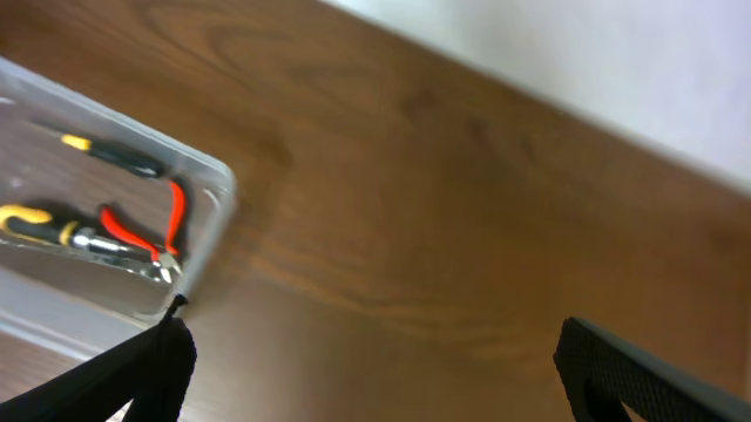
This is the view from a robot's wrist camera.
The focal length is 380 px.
Going 0.4 m along the direction the fingers point: short of the screwdriver at pixel <113, 152> still? Return a boolean.

False

From the wrist camera view, is the screwdriver at pixel <113, 152> on the gripper's left side? Return a boolean.

True

